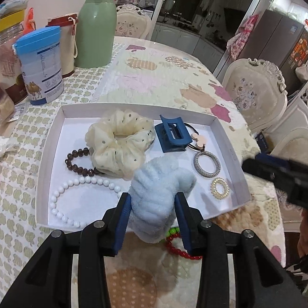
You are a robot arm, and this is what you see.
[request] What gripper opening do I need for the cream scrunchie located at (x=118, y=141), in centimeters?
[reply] approximately 9.3 cm
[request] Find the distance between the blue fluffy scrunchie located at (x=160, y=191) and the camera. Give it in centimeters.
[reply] approximately 10.6 cm
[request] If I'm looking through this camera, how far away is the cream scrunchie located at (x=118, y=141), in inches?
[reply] approximately 8.3 in
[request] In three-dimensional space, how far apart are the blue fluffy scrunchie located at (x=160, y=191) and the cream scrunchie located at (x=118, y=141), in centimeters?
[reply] approximately 12.8 cm
